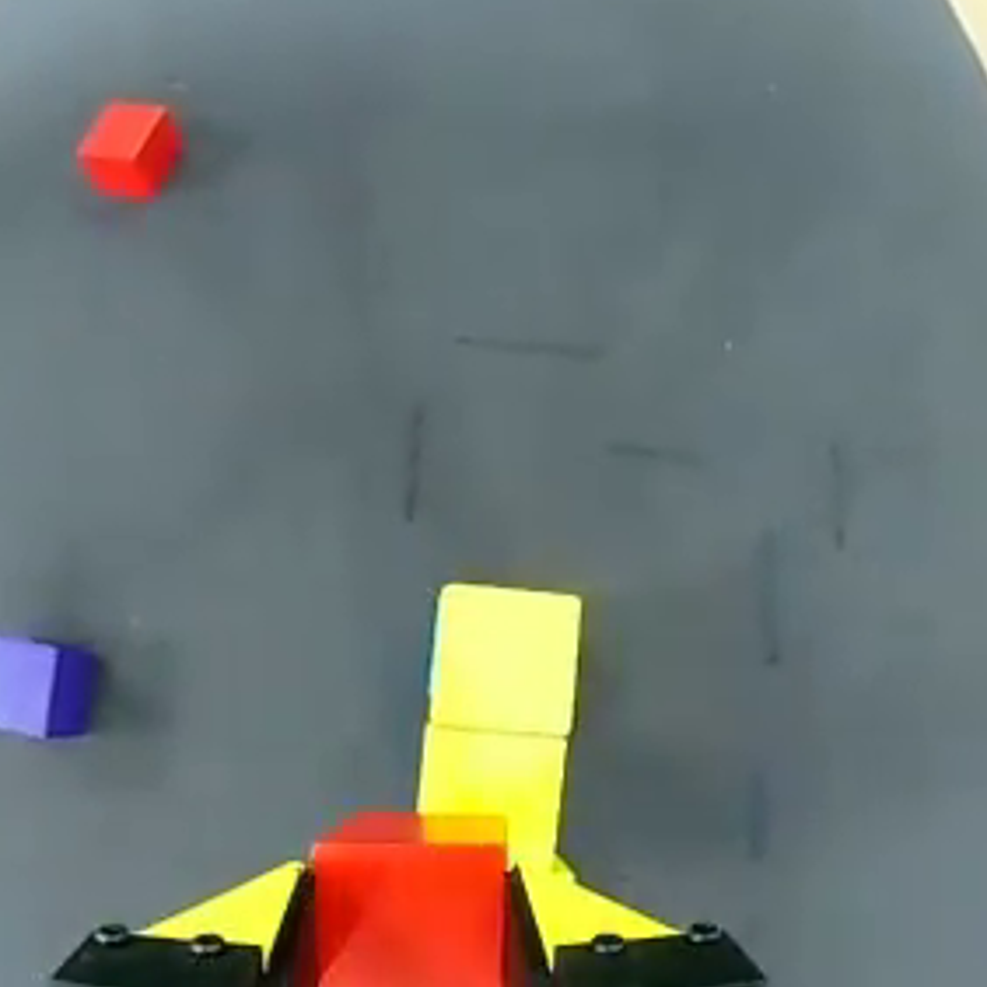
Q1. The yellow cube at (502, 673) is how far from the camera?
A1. around 15.4 centimeters

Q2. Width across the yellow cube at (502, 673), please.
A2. around 3.0 centimeters

